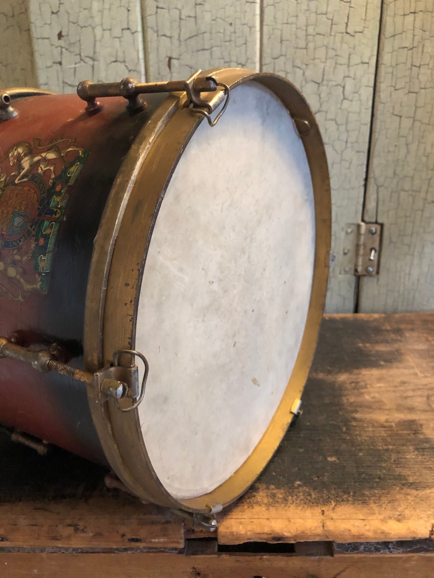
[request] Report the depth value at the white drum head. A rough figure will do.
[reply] 554mm
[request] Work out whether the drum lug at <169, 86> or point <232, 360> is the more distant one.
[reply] Point <232, 360>
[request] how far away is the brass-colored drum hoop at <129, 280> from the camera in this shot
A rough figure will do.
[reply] 421mm
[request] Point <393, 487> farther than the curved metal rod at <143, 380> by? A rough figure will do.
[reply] 189mm
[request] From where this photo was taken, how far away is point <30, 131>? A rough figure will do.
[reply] 525mm
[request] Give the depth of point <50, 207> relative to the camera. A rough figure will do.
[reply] 475mm
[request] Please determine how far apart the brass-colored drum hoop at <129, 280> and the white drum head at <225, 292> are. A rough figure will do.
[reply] 151mm
